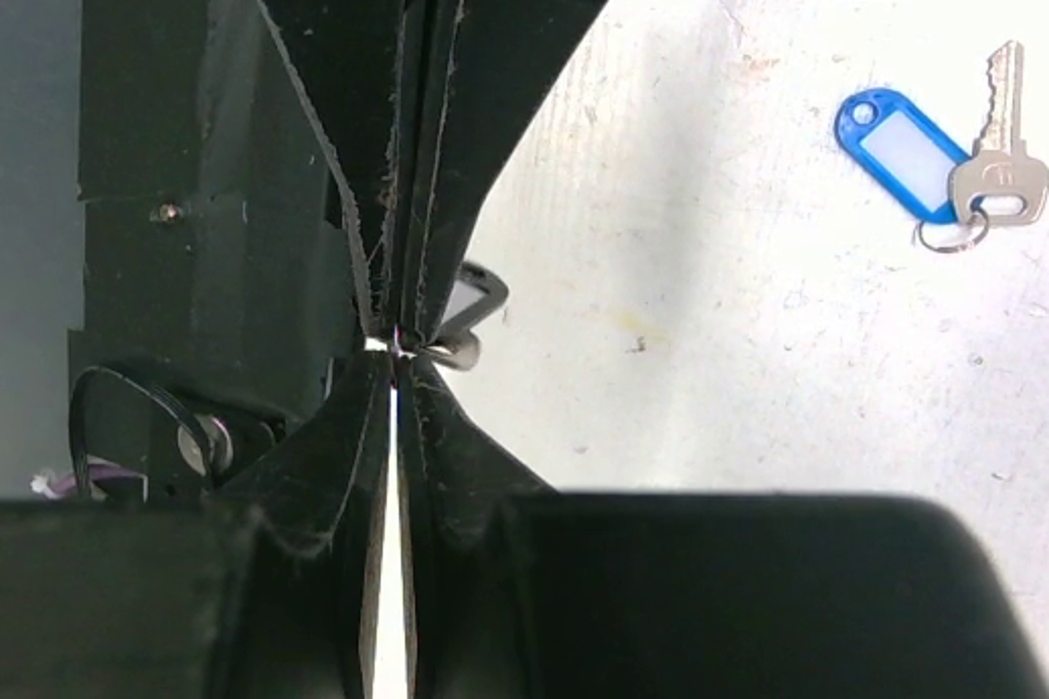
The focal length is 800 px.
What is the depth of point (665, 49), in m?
0.264
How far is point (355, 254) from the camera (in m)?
0.119
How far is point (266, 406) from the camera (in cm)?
35.5
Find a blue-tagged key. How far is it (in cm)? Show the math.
Pixel: (888, 134)
Edge pixels: (849, 98), (949, 193)
Size in the image = sqrt((949 - 849)^2 + (193 - 98)^2) = 138 px
True size ≈ 4.1 cm
Depth = focal length * true size / size in the image = 800 * 4.1 / 138 = 23.8 cm
